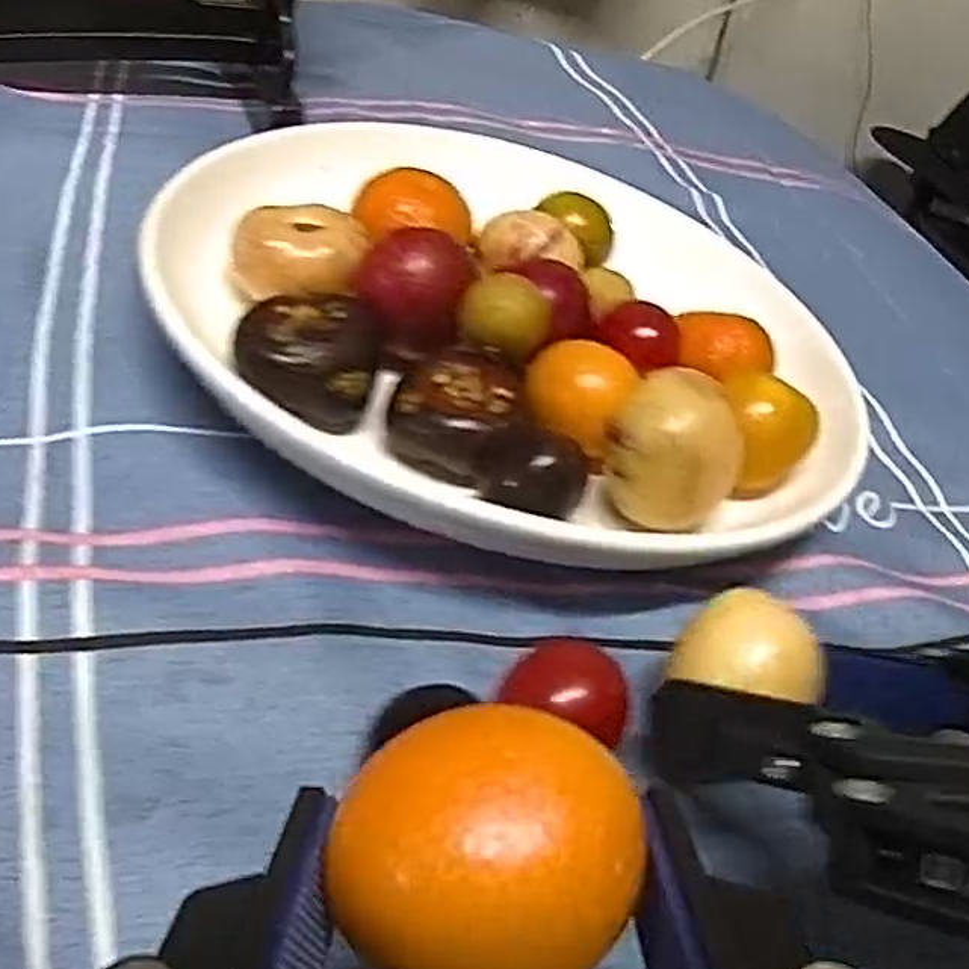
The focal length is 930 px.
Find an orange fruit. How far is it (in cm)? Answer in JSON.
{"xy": [484, 857], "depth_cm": 9.6}
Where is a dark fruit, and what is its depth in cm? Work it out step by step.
Pixel: (309, 352)
Edge pixels: (232, 340), (374, 372)
Size in pixels = √((374 - 232)² + (372 - 340)²) = 146 px
True size ≈ 4.1 cm
Distance from the camera = focal length · true size / size in pixels = 930 · 4.1 / 146 = 26.1 cm
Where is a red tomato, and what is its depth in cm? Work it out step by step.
Pixel: (569, 681)
Edge pixels: (517, 660), (628, 707)
Size in pixels = √((628 - 517)² + (707 - 660)²) = 121 px
True size ≈ 2.7 cm
Distance from the camera = focal length · true size / size in pixels = 930 · 2.7 / 121 = 20.8 cm
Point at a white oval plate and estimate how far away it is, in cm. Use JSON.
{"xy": [677, 265], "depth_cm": 37.7}
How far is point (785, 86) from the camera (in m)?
1.155
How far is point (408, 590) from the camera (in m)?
0.236
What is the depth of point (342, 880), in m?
0.100
